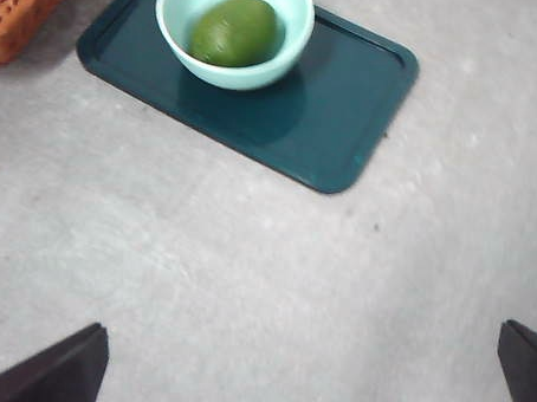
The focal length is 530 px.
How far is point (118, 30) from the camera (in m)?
0.470
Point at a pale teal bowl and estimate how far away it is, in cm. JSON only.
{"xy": [293, 12], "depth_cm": 43.8}
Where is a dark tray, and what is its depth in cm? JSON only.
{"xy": [353, 107], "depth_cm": 45.8}
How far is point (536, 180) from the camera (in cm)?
44.8
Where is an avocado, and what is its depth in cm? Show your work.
Pixel: (235, 28)
Edges: (193, 30), (276, 30)
Apparent span = 276 - 193 = 83 px
Actual span: about 6.5 cm
Depth = focal length * actual span / apparent span = 530 * 6.5 / 83 = 41.5 cm
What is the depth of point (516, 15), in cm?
51.5
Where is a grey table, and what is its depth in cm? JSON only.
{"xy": [271, 321], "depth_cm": 38.7}
